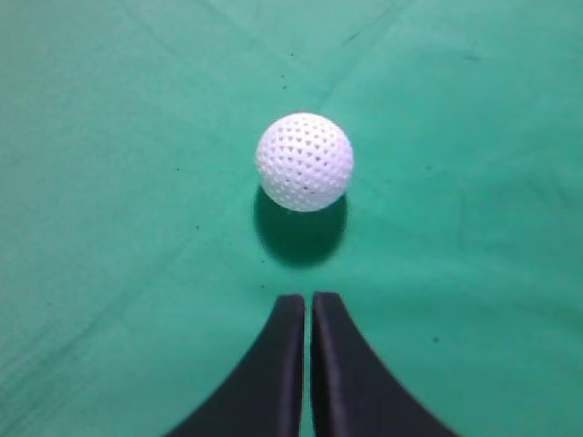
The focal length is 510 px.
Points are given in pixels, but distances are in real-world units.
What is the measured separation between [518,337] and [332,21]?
0.550 ft

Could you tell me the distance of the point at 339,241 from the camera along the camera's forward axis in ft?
0.745

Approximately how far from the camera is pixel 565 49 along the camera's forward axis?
0.801 ft

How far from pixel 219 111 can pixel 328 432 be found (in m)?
0.185

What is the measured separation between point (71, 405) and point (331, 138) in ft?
0.494

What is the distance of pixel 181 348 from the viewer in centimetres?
21.9

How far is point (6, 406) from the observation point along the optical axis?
0.215 m

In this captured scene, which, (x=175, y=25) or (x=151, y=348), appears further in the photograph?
(x=175, y=25)

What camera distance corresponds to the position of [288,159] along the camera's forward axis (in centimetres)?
19.3

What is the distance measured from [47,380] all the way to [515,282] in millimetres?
202

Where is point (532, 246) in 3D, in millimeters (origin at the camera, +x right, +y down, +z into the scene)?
(107, 12, 228)

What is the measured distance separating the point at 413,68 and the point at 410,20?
0.025 metres

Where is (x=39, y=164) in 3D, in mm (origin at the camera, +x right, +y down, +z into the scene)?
(-112, -24, 232)

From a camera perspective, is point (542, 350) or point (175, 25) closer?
point (542, 350)

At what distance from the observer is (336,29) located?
0.245 metres

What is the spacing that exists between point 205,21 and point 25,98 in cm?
9.0

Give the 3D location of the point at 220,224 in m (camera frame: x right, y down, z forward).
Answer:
(-0.032, 0.002, 0.228)

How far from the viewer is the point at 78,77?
239 mm

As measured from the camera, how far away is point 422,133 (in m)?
0.236

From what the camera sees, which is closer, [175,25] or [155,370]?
[155,370]

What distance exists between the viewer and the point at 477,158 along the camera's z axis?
0.234 m
